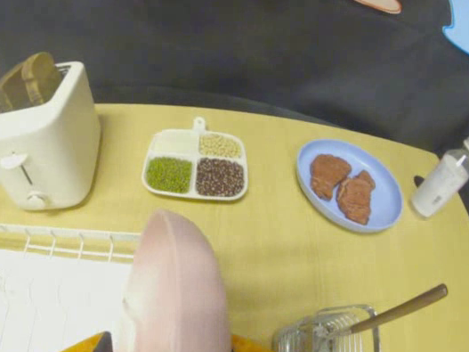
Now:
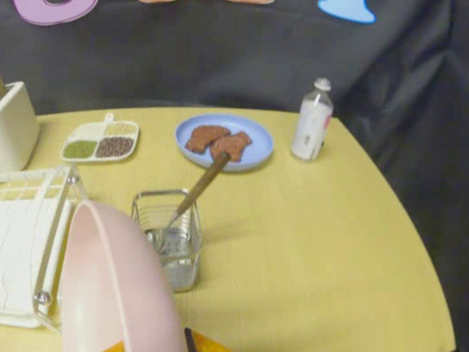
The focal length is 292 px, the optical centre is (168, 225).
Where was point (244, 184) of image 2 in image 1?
[373, 250]
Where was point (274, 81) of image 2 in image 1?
[385, 101]
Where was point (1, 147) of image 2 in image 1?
[55, 167]
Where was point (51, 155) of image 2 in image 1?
[126, 174]
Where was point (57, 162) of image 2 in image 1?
[139, 191]
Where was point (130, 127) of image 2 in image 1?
[233, 145]
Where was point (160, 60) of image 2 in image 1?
[260, 52]
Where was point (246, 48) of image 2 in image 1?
[363, 58]
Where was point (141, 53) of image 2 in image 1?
[238, 39]
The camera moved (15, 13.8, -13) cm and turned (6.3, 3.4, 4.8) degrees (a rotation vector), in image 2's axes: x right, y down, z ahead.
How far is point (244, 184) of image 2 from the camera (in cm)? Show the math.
Same point in image 1: (373, 250)
Lens distortion: too large to triangulate
Depth by eye ≈ 48.9 cm
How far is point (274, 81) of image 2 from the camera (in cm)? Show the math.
Same point in image 1: (385, 101)
Lens distortion: too large to triangulate
Depth by eye ≈ 66.6 cm
